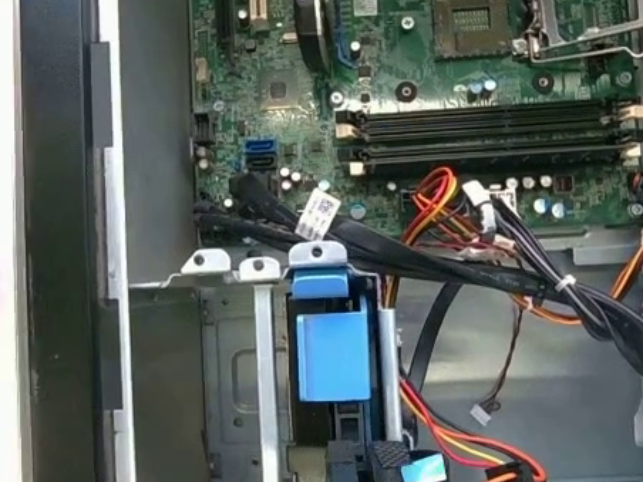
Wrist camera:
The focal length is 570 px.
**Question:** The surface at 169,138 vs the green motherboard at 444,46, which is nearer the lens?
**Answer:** the surface at 169,138

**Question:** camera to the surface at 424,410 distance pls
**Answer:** 0.240 m

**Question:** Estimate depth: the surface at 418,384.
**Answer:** 0.282 m

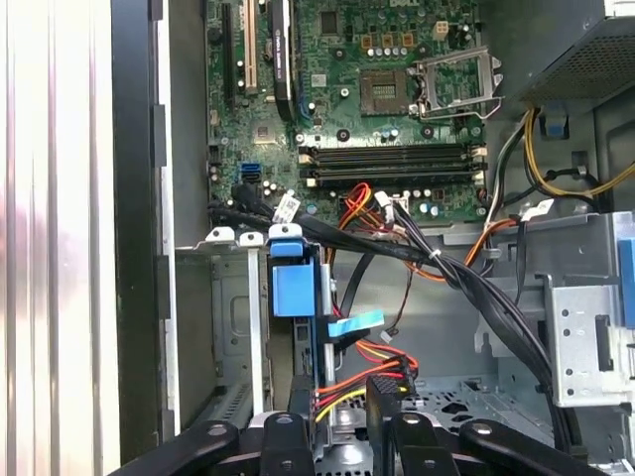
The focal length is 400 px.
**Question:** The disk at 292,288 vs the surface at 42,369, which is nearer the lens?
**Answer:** the disk at 292,288

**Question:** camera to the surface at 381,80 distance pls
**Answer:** 0.349 m

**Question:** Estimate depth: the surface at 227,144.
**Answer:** 0.347 m

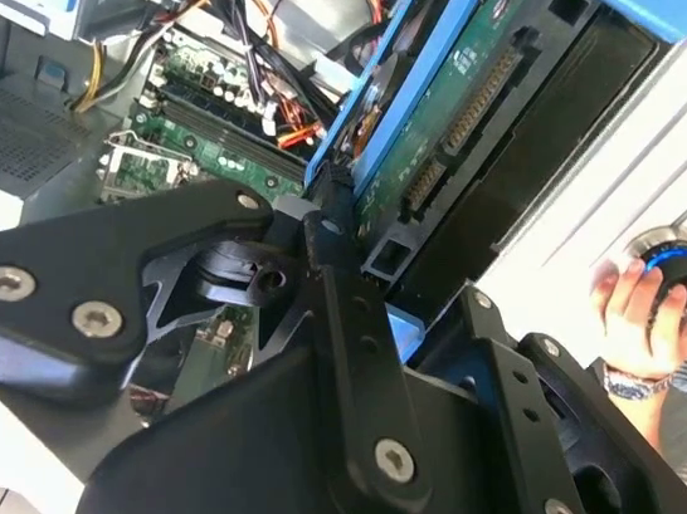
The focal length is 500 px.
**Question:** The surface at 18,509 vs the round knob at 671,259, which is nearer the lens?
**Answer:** the round knob at 671,259

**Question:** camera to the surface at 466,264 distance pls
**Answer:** 0.122 m

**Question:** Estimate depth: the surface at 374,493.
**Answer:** 0.058 m

